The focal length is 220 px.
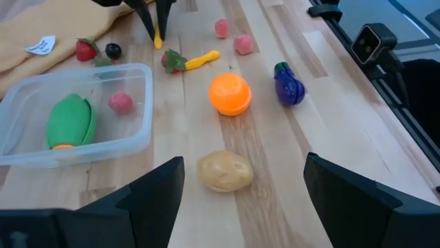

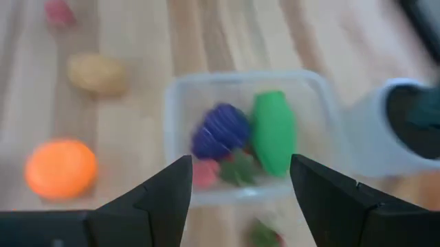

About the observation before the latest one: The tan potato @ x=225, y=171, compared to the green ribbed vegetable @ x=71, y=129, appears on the right side in the image.
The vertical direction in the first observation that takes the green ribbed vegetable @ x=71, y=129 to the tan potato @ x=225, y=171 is down.
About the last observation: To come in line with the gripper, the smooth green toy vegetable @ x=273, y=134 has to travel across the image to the left.
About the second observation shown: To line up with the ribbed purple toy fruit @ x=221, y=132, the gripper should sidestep left.
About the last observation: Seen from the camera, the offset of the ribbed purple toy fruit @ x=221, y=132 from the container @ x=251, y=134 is 3.0 centimeters to the left, 0.2 centimeters up and 1.5 centimeters back.
